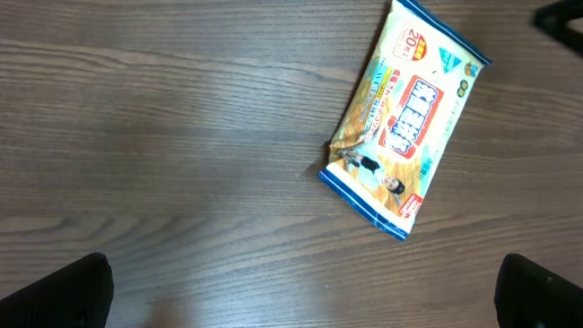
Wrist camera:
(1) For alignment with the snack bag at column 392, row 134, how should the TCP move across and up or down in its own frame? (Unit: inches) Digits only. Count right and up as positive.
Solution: +4.2, -3.8
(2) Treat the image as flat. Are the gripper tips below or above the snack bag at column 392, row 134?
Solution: below
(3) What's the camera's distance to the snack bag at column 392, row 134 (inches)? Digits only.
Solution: 16.0
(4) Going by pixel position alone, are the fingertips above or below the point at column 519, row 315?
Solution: above
